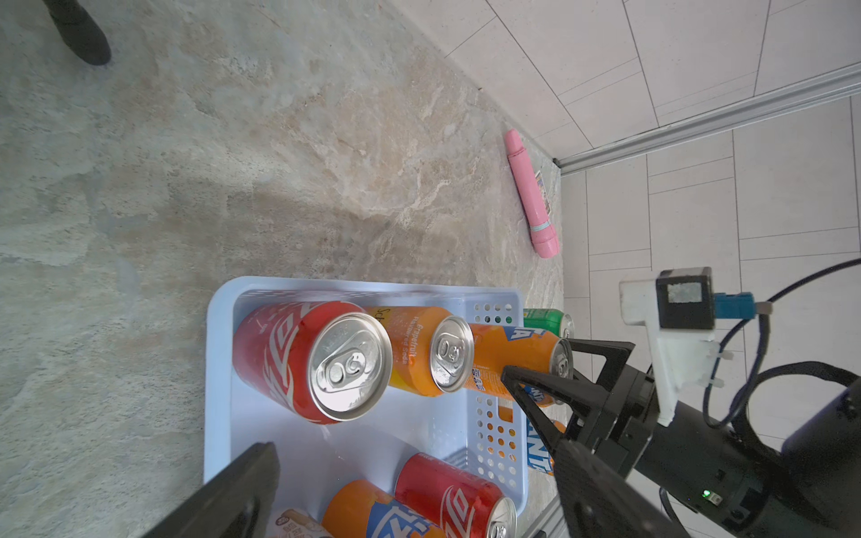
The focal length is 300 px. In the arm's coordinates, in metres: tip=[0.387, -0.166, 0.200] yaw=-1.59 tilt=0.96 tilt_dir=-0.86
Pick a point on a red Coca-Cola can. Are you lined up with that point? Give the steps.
Red Coca-Cola can: at (312, 352)
Going straight down, the gripper lands at: (303, 405)
Error right in the picture ~ 0.000 m
Error up in the picture ~ 0.025 m
Picture right, in the arm's axes = (cos(yaw), sin(yaw)) = (cos(-1.59), sin(-1.59)) = (-0.019, -1.000)
Picture up, in the arm's axes = (-sin(yaw), cos(yaw)) = (1.000, -0.019)
Move = error right * picture right + error up * picture up = 0.000 * (-0.019, -1.000) + 0.025 * (1.000, -0.019) = (0.025, 0.000) m
Goal = tip + move = (0.387, -0.166) + (0.025, 0.000) = (0.412, -0.166) m
Distance to move = sqrt(0.025**2 + 0.000**2) = 0.025 m
Lined up (within 0.02 m)? 0.025 >= 0.02, so no
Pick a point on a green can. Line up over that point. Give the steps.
Green can: at (551, 320)
Going straight down, the gripper lands at: (303, 405)
Error right in the picture ~ 0.335 m
Error up in the picture ~ 0.036 m
Picture right, in the arm's axes = (cos(yaw), sin(yaw)) = (cos(-1.59), sin(-1.59)) = (-0.019, -1.000)
Picture up, in the arm's axes = (-sin(yaw), cos(yaw)) = (1.000, -0.019)
Move = error right * picture right + error up * picture up = 0.335 * (-0.019, -1.000) + 0.036 * (1.000, -0.019) = (0.030, -0.336) m
Goal = tip + move = (0.387, -0.166) + (0.030, -0.336) = (0.417, -0.502) m
Distance to move = sqrt(0.030**2 + (-0.336)**2) = 0.337 m
Lined up before the move (within 0.02 m)? 0.337 >= 0.02, so no
